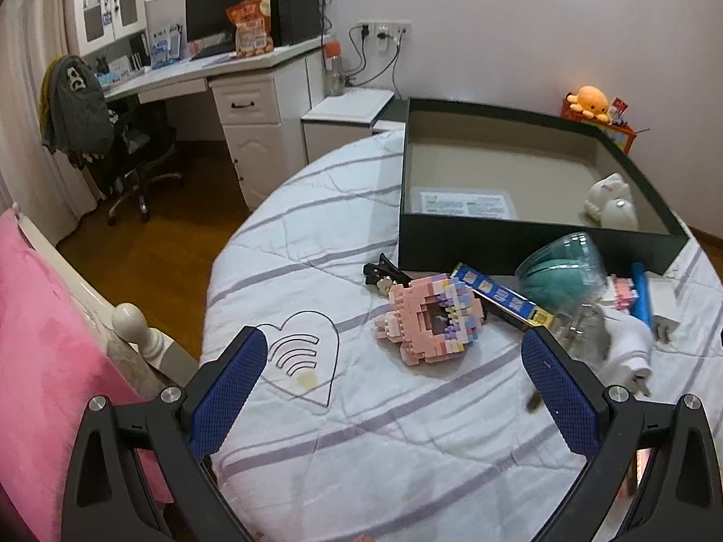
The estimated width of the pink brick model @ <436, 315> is 66 mm.
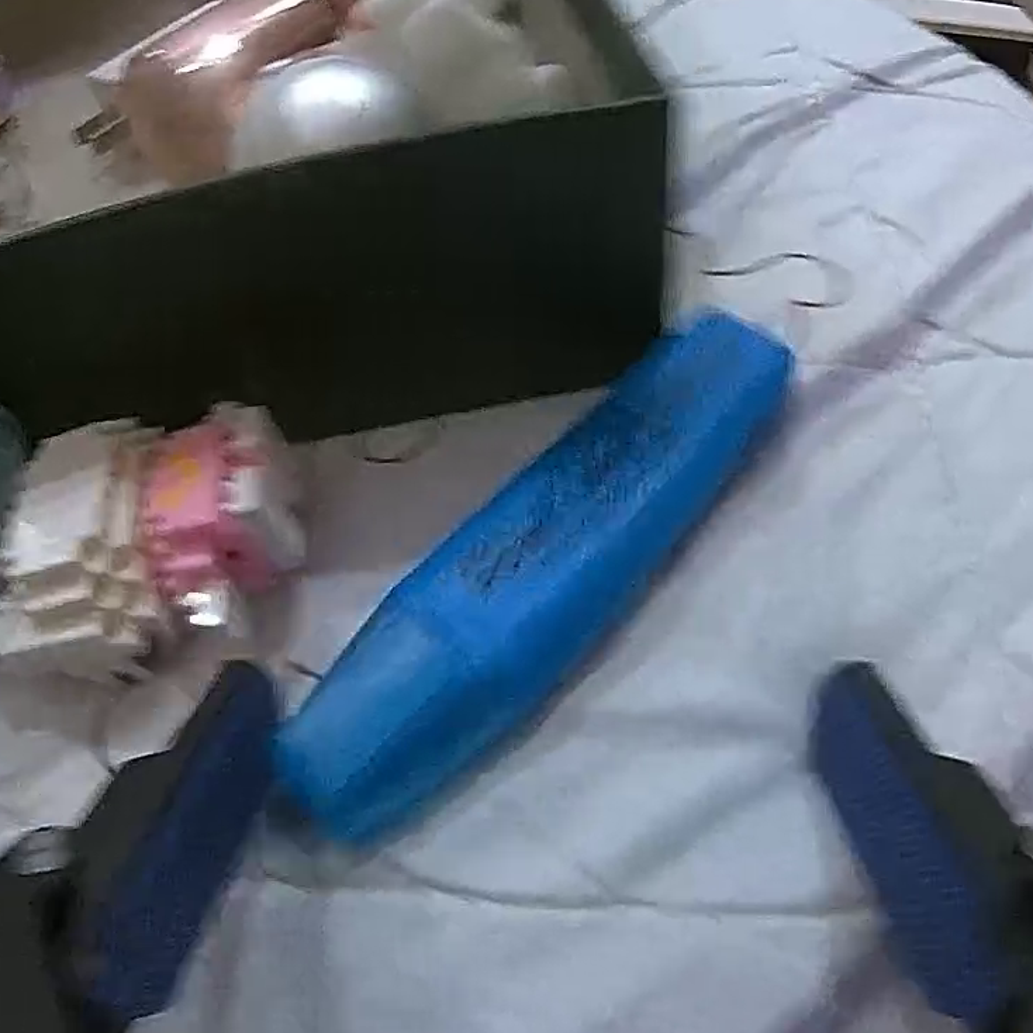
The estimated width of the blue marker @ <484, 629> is 25 mm.
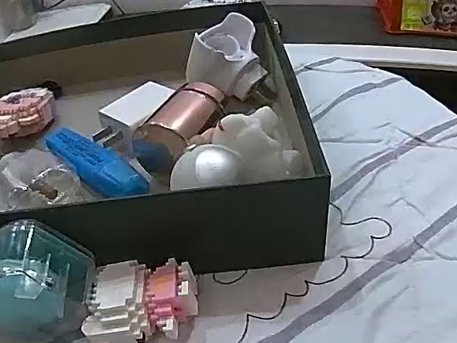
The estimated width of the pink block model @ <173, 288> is 23 mm.
